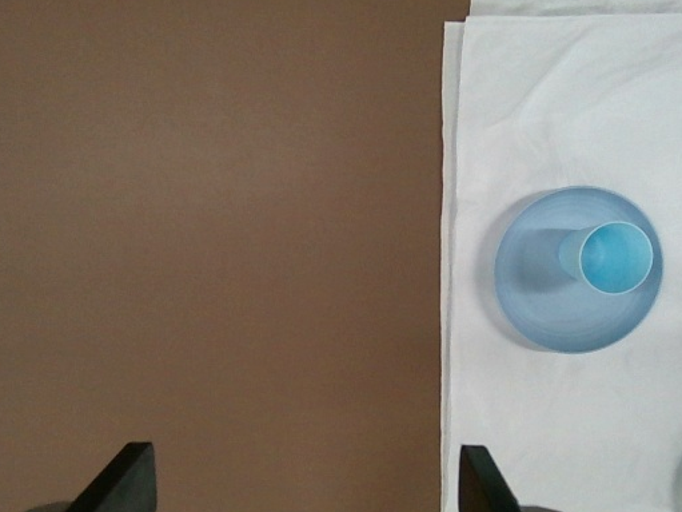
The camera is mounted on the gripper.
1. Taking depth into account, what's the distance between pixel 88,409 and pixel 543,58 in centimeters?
71.8 cm.
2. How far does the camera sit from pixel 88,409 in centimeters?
67.2 cm.
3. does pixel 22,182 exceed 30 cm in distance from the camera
Yes.
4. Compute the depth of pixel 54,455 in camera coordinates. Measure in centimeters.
67.9 cm.
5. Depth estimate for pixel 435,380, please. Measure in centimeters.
64.7 cm.
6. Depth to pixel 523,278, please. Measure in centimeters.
62.3 cm.
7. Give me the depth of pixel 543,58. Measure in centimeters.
60.8 cm.
